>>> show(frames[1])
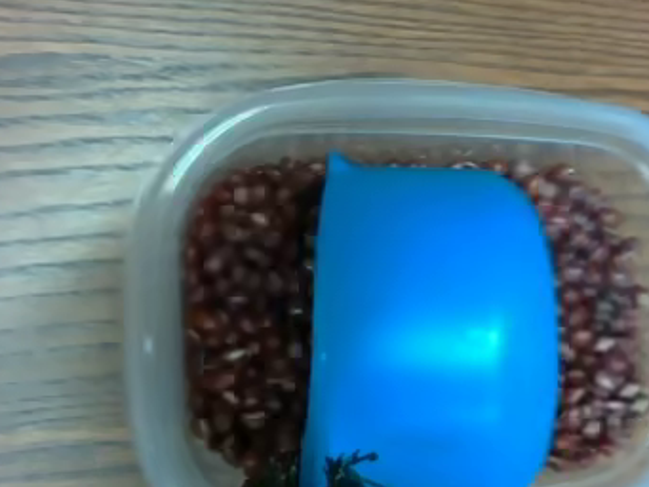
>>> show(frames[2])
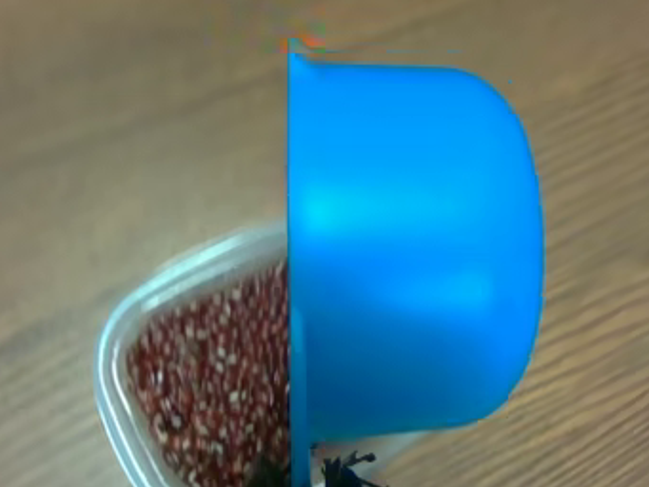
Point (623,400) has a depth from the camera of 356 mm.
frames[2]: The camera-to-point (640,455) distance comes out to 348 mm.
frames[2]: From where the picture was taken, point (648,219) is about 394 mm away.
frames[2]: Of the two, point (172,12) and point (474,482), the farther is point (172,12).
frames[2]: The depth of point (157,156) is 363 mm.
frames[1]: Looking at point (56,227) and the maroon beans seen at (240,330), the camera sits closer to the maroon beans seen at (240,330).
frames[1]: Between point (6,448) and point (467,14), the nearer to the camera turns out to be point (6,448).
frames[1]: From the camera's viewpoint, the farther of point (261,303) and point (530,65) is point (530,65).
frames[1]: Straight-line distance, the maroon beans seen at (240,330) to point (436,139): 73 mm.
